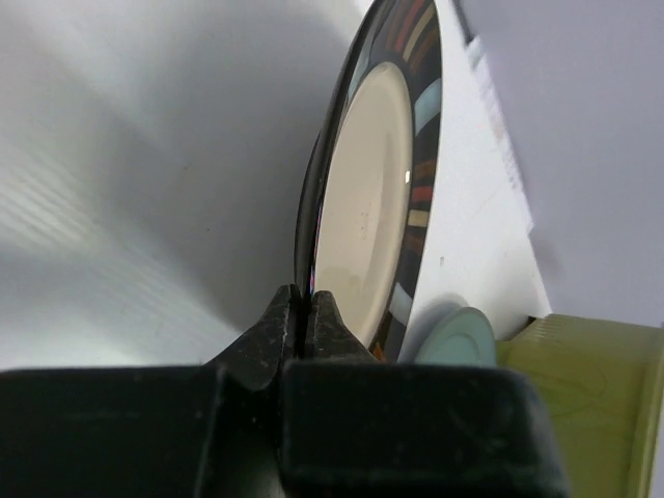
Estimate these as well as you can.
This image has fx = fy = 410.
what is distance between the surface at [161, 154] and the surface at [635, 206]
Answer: 57.5 cm
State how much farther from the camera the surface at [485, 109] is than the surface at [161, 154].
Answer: 25.5 cm
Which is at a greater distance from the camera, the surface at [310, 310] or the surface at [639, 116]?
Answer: the surface at [639, 116]
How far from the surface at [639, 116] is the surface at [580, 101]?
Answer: 5.7 cm
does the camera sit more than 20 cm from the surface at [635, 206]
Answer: yes
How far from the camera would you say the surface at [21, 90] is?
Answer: 14.3 cm
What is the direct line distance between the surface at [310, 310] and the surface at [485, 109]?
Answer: 40.5 cm
